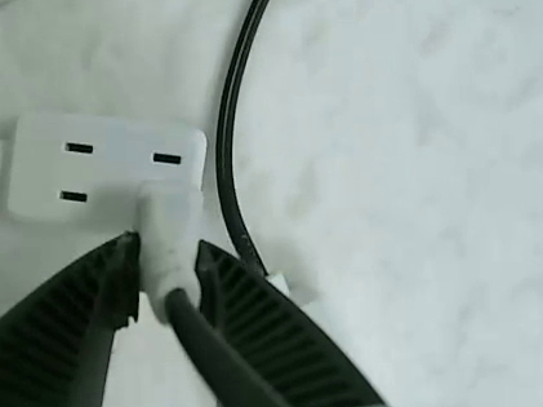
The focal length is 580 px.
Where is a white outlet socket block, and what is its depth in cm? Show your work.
Location: (70, 168)
Edge pixels: (88, 224), (100, 117)
Span in pixels = sqrt((100 - 88)^2 + (224 - 117)^2) = 108 px
Physical span: about 2.9 cm
Depth = focal length * physical span / span in pixels = 580 * 2.9 / 108 = 15.6 cm
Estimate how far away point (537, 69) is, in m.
0.152
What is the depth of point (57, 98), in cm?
15.6
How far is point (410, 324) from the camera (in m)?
0.155
